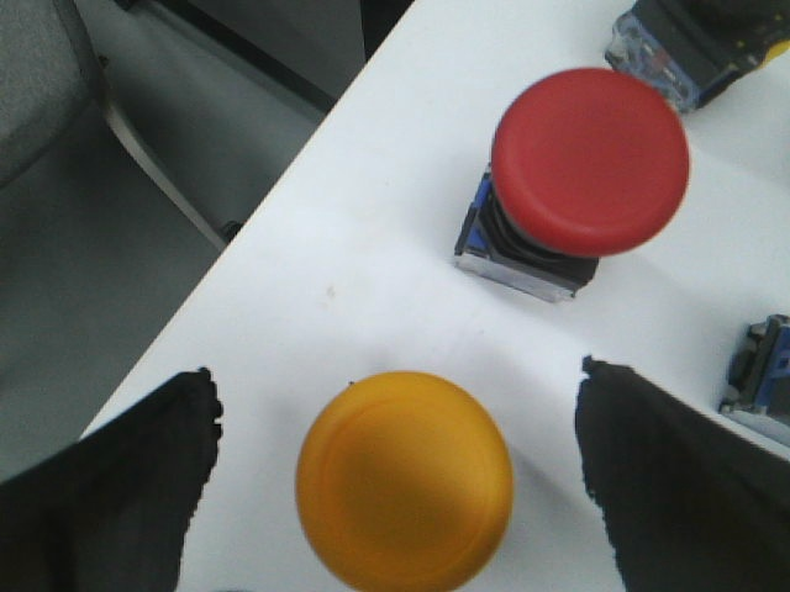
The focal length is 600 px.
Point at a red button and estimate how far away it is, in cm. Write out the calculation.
Pixel: (590, 151)
Opposite edges: (491, 162), (688, 162)
Apparent size = 688 - 491 = 197 px
Actual size ≈ 3.7 cm
Depth = focal length × actual size / apparent size = 600 × 3.7 / 197 = 11.3 cm
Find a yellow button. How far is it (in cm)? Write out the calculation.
Pixel: (404, 474)
Opposite edges: (296, 482), (511, 482)
Apparent size = 511 - 296 = 215 px
Actual size ≈ 3.7 cm
Depth = focal length × actual size / apparent size = 600 × 3.7 / 215 = 10.3 cm
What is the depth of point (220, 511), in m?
0.174
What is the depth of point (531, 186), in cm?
11.6
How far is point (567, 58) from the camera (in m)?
0.204
